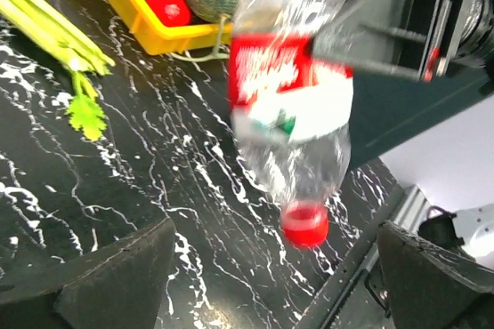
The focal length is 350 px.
**Question:** After flipping this image so top swaps with bottom, is the yellow tray at [158, 39] on the left or right?
**Answer:** Left.

**Question:** Would the right arm have the shorter reach to the yellow tray at [158, 39], if arms stood at the photo's left and right edges?
**Answer:** No.

